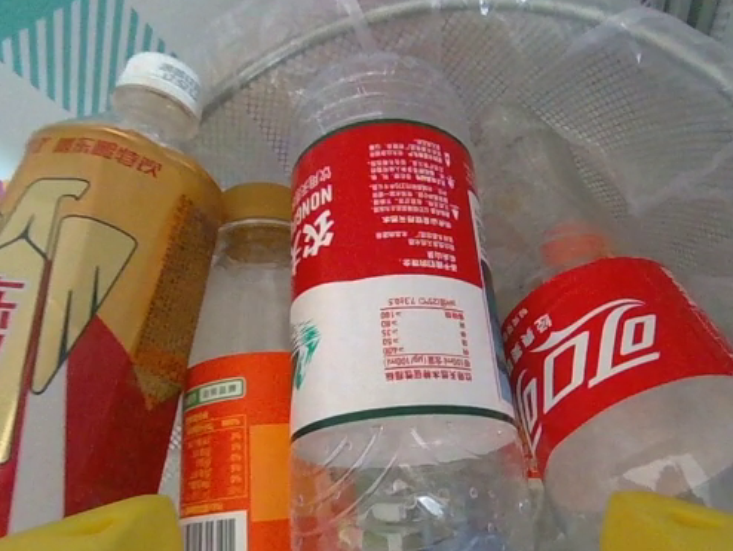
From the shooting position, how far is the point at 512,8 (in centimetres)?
20.9

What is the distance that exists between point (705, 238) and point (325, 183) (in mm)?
134

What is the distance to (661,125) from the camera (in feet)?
0.668

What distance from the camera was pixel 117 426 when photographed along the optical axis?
0.531ft

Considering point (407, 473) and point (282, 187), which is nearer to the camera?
point (407, 473)

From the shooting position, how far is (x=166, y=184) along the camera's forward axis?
18.4 centimetres

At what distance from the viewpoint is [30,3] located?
0.330 metres

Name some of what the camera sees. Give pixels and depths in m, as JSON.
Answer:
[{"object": "red cola bottle", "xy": [623, 377], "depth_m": 0.142}, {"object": "red-and-white-labelled bottle", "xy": [386, 285], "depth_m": 0.151}]

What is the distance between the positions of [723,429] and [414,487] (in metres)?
0.077

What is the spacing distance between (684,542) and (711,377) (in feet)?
0.279

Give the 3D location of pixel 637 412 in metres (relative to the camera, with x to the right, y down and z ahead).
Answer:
(0.066, 0.033, 0.139)

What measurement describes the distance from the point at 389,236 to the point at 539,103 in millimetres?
123

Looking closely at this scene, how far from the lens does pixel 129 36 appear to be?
1.193 feet

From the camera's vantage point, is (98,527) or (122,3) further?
(122,3)

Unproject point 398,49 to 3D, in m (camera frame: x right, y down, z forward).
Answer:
(0.013, -0.089, 0.234)

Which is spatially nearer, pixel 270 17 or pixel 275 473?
pixel 275 473

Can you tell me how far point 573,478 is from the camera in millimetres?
145

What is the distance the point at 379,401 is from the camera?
0.454 feet
